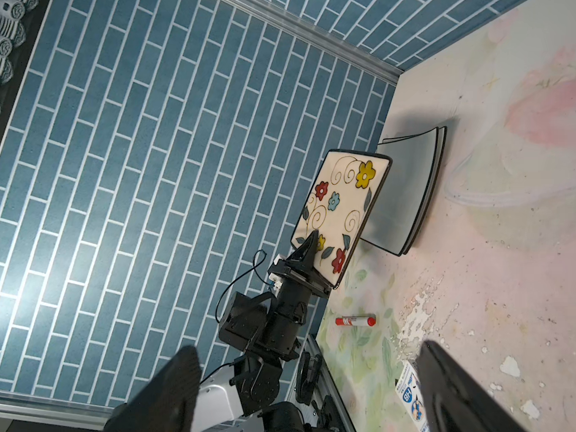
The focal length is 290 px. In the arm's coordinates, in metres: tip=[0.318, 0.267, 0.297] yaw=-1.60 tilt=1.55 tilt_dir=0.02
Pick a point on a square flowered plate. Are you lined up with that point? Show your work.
Square flowered plate: at (352, 174)
Going straight down, the gripper lands: right of the picture
Offset right in the picture ≈ -0.078 m
Offset up in the picture ≈ 0.386 m
Picture right, in the arm's axes = (cos(yaw), sin(yaw)) = (cos(-1.60), sin(-1.60)) = (-0.029, -1.000)
Picture up, in the arm's axes = (-sin(yaw), cos(yaw)) = (1.000, -0.029)
Move = offset right × picture right + offset up × picture up = -0.078 × (-0.029, -1.000) + 0.386 × (1.000, -0.029) = (0.388, 0.067) m
New position = tip + move = (0.318, 0.267) + (0.388, 0.067) = (0.706, 0.334) m
Length of the move = √(0.388² + 0.067²) = 0.394 m
Lined up (within 0.02 m)? 0.394 ≥ 0.02, so no
